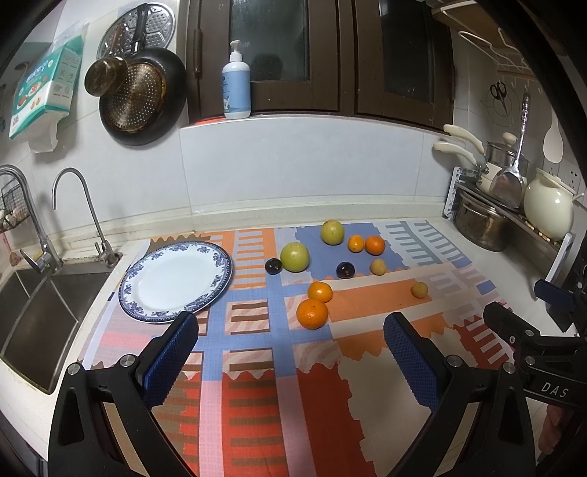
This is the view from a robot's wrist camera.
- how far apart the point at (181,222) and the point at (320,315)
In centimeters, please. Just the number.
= 39.8
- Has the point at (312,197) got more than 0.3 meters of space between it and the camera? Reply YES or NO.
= YES
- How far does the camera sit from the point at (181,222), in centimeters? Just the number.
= 49.2
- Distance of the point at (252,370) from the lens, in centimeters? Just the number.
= 23.2
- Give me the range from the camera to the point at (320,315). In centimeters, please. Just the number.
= 27.2
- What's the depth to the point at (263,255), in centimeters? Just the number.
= 42.6
